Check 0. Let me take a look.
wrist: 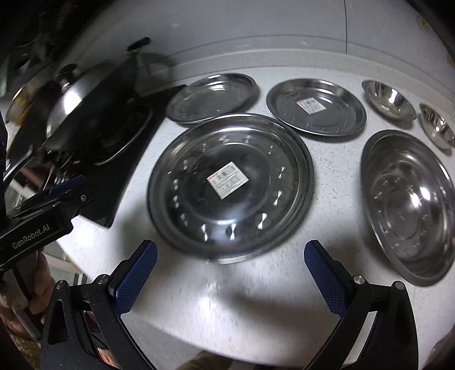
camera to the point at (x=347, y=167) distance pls 177 millimetres
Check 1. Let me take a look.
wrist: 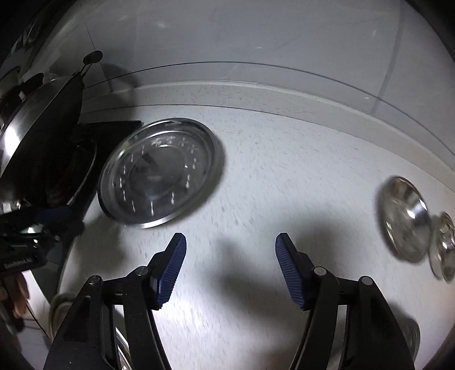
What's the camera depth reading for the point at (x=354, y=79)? 182 millimetres
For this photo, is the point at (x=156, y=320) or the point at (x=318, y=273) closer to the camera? the point at (x=318, y=273)
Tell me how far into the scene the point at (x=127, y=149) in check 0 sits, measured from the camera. 319 millimetres
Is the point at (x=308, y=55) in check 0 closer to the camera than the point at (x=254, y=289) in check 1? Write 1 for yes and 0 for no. 0
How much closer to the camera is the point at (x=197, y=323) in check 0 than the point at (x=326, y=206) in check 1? 53 millimetres
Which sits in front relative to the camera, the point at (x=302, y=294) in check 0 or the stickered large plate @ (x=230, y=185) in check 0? the point at (x=302, y=294) in check 0
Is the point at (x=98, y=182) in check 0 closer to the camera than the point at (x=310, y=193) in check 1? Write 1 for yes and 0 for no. 0
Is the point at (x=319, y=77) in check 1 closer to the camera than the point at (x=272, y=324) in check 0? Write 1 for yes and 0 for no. 0
